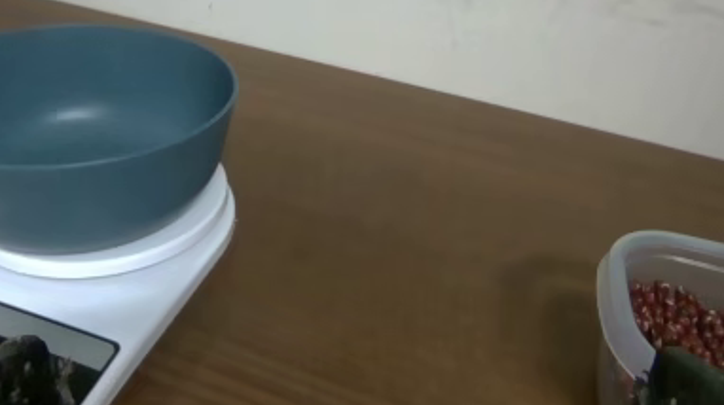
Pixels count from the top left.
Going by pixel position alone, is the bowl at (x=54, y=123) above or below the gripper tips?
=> above
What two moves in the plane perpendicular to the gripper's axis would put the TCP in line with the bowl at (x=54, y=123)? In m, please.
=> left 0.189, down 0.073
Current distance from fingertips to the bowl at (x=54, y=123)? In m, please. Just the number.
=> 0.345
